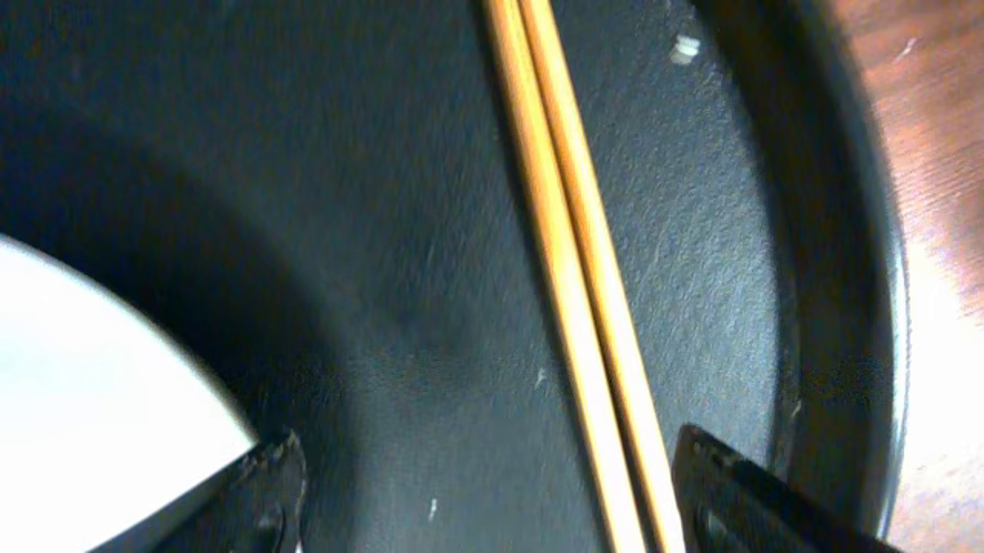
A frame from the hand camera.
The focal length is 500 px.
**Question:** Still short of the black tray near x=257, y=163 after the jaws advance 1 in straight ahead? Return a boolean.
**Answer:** true

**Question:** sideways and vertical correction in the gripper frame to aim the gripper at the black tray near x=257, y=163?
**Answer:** 5.6 cm left / 4.4 cm up

